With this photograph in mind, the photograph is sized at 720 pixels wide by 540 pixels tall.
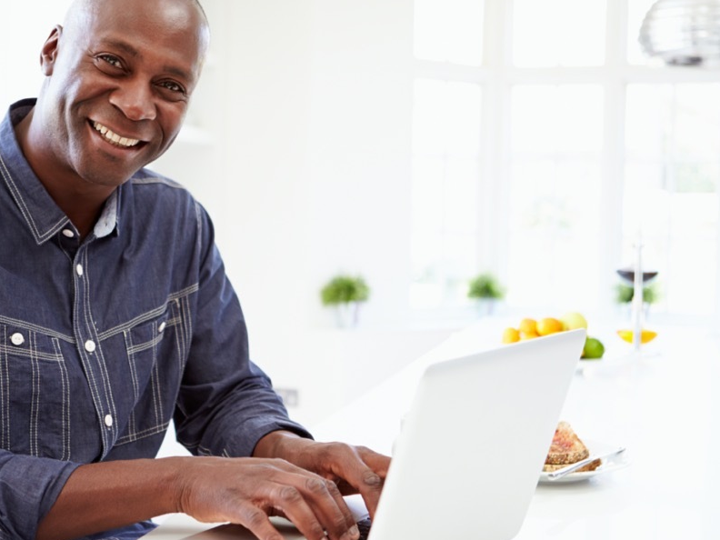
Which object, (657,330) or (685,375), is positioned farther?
(657,330)

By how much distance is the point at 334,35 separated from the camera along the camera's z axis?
5225 mm

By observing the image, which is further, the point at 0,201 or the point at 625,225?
the point at 625,225

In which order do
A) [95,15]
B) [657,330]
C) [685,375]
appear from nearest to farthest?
[95,15] → [685,375] → [657,330]

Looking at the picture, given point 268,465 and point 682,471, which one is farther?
point 682,471

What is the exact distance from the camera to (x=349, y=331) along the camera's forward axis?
5.23 meters

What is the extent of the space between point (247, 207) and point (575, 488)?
3.90 metres

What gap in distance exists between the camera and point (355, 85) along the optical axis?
5.37 m

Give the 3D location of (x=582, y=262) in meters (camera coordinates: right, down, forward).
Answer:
(1.29, -0.05, 6.00)

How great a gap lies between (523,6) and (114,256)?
16.1 feet

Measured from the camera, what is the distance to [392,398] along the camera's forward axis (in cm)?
212

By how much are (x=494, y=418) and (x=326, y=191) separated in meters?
4.34

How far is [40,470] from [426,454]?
1.77ft

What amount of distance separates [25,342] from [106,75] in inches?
15.6

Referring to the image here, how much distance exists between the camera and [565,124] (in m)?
6.01

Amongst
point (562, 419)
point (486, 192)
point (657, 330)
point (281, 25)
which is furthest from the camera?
point (486, 192)

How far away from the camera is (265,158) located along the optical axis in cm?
519

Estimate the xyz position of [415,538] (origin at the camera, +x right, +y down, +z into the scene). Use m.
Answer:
(0.05, 0.24, 0.92)

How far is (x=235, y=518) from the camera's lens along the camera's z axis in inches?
42.3

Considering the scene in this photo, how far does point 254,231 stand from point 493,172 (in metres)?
1.61

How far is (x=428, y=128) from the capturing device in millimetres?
5822

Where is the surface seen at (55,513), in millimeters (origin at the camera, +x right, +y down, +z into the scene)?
(-357, 285, 1177)

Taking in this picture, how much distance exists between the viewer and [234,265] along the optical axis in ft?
17.3
